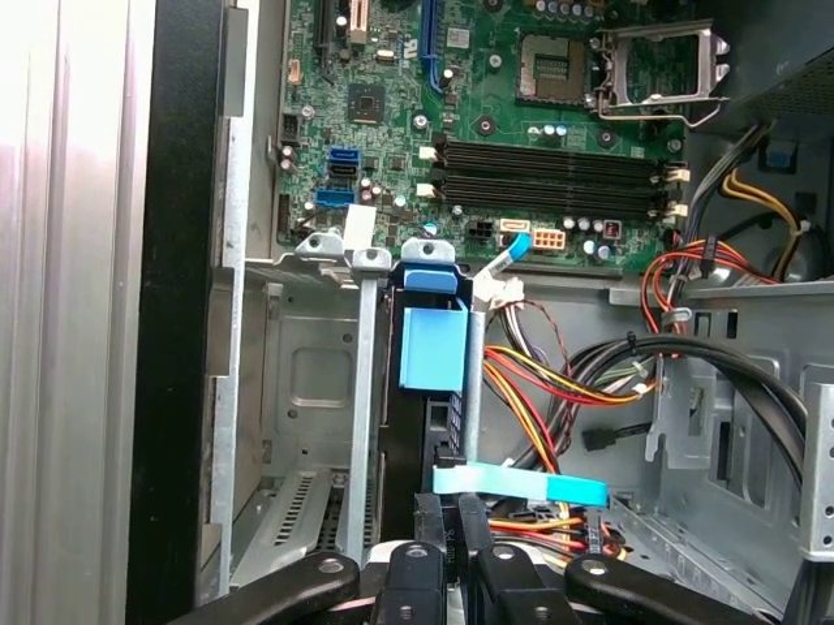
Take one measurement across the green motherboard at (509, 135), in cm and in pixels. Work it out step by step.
Physical size: about 24.4 cm
Edge pixels: (280, 135), (683, 135)
Apparent size = 683 - 280 = 403 px
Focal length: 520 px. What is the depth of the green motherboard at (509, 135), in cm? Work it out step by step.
Distance from the camera = focal length * physical size / apparent size = 520 * 24.4 / 403 = 31.5 cm
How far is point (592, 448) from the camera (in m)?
0.330
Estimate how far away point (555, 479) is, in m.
0.167
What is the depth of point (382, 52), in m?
0.300
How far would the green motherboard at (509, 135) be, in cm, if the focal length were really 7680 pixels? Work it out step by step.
Distance from the camera = focal length * physical size / apparent size = 7680 * 24.4 / 403 = 465.0 cm
